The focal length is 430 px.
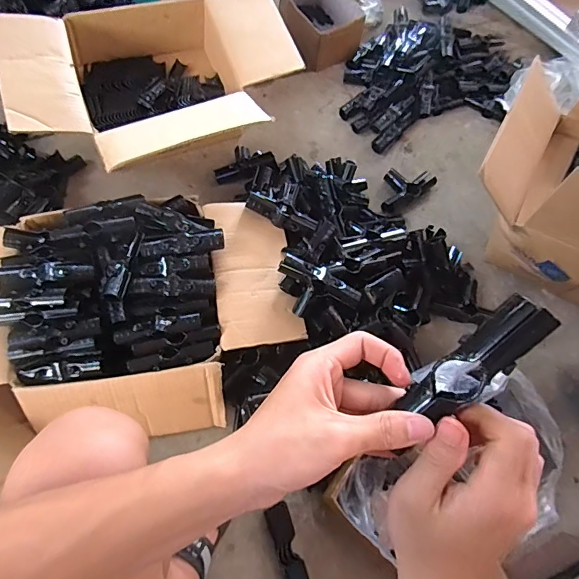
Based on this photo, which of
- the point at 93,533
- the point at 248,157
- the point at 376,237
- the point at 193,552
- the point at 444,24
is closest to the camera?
the point at 93,533

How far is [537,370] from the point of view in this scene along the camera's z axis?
0.840 m

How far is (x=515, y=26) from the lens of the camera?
1247 millimetres

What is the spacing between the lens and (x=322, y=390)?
0.954 ft

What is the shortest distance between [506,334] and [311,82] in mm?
976

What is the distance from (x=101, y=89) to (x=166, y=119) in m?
0.228

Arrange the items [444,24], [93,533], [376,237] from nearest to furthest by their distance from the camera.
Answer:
[93,533], [376,237], [444,24]

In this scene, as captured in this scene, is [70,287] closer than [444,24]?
Yes

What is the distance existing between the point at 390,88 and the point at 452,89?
16.3 cm

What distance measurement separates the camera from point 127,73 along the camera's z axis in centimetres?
95.6

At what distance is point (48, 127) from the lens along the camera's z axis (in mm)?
756

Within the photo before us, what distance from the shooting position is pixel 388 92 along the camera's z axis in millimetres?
1022

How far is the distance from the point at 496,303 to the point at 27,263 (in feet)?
2.904

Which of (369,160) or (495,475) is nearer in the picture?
(495,475)

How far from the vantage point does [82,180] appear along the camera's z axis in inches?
35.31

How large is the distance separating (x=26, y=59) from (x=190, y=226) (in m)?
0.428

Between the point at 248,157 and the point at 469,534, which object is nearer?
the point at 469,534

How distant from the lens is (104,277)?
636mm

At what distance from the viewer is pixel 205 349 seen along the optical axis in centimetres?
65.4

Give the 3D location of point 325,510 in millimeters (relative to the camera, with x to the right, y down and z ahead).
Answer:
(56, 358, 710)

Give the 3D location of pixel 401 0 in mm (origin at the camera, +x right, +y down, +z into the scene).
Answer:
(304, -799, 1229)

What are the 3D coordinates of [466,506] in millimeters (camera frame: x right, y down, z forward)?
(105, 130, 270)

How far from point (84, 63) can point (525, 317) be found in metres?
1.005
